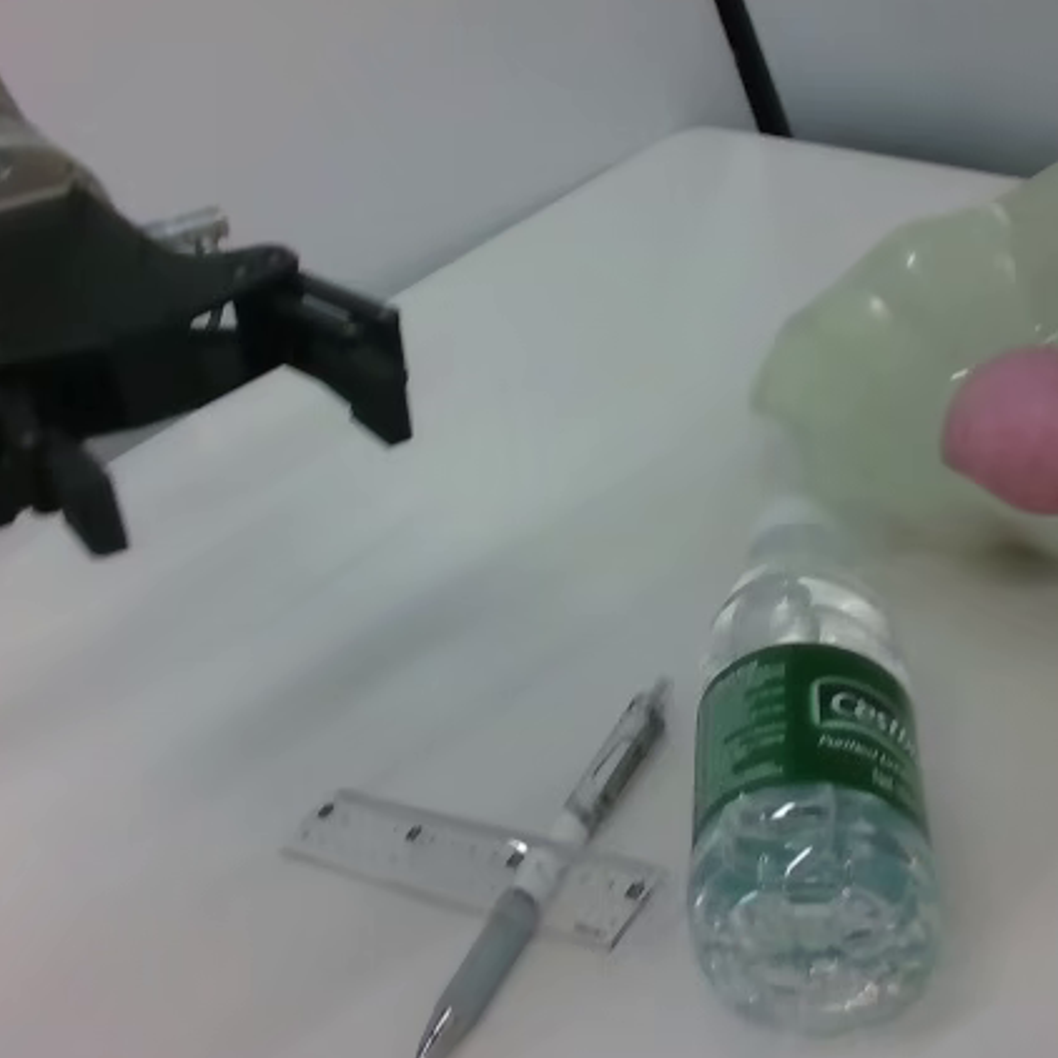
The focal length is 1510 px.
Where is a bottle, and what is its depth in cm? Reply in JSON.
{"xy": [816, 908], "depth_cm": 34.1}
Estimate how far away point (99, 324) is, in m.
0.366
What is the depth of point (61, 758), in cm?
61.2
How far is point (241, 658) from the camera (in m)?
0.626
